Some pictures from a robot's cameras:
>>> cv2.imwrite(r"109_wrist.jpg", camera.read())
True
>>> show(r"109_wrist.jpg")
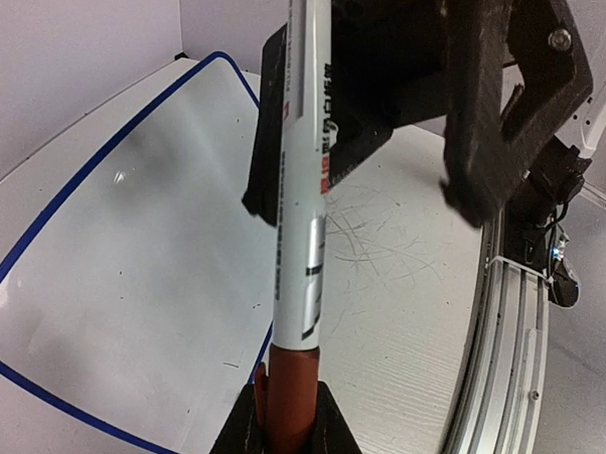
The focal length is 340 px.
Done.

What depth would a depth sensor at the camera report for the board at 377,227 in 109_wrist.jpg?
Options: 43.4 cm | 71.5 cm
43.4 cm
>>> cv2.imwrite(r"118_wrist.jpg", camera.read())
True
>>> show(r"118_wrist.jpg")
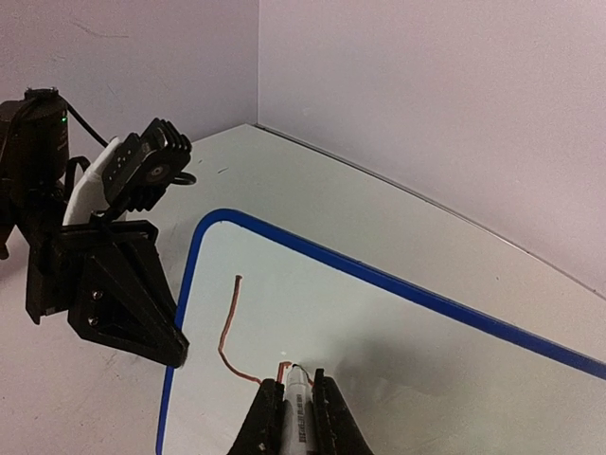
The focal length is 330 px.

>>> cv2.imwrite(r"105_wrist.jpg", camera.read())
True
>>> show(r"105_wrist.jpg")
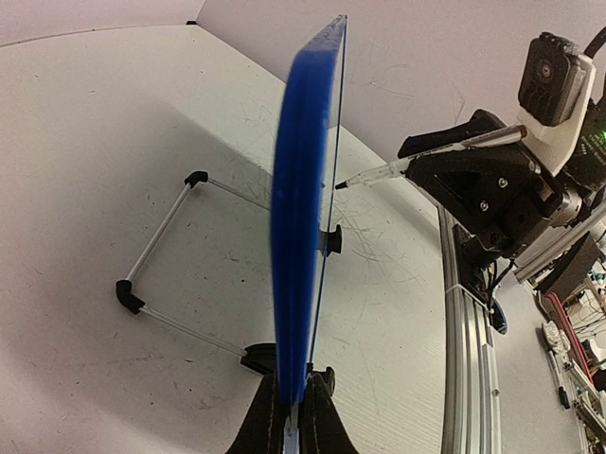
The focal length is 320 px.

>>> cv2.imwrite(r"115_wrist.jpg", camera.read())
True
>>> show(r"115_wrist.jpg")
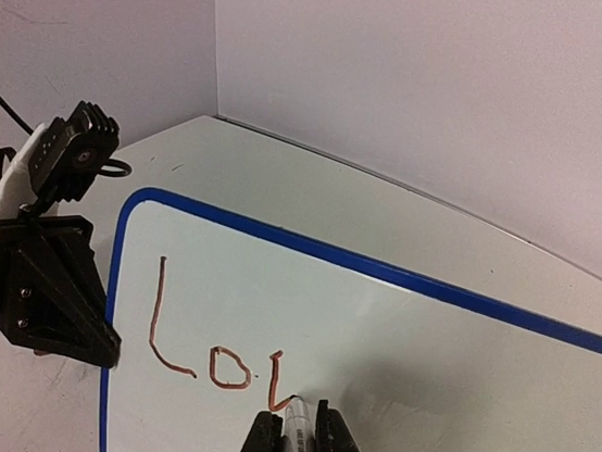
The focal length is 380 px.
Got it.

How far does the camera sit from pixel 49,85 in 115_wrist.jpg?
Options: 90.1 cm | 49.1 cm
49.1 cm
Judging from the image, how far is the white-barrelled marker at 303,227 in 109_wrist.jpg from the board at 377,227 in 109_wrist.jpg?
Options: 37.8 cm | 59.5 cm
37.8 cm
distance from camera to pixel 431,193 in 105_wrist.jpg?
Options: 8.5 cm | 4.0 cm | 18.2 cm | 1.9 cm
18.2 cm
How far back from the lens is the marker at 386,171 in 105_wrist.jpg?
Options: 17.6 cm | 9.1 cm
17.6 cm
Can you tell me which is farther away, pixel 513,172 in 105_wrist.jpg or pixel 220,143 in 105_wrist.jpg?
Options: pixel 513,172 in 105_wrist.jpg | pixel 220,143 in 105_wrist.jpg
pixel 220,143 in 105_wrist.jpg
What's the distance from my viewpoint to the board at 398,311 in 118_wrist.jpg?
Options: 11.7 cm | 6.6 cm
11.7 cm
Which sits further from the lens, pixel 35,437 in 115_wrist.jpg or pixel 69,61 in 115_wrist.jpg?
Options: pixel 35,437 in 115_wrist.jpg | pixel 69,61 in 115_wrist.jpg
pixel 69,61 in 115_wrist.jpg
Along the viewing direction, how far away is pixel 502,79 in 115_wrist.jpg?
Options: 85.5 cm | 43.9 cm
43.9 cm
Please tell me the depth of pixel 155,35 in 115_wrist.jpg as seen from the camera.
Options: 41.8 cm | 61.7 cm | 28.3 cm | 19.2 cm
61.7 cm
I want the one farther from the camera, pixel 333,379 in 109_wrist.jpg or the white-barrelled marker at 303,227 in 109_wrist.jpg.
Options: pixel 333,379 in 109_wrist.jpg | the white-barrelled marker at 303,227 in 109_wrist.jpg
pixel 333,379 in 109_wrist.jpg
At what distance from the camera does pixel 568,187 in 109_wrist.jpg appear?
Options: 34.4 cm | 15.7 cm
34.4 cm
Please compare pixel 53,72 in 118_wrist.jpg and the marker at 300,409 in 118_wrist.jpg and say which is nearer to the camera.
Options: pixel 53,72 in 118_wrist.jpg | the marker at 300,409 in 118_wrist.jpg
the marker at 300,409 in 118_wrist.jpg
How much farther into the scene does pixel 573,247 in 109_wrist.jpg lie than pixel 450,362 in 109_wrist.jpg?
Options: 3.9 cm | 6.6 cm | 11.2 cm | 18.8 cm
11.2 cm
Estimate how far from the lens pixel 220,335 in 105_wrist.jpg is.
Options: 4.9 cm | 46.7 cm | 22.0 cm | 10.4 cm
22.0 cm
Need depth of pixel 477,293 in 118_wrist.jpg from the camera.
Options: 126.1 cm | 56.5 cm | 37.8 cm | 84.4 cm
37.8 cm
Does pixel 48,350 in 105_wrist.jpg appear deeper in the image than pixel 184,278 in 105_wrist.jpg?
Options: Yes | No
No
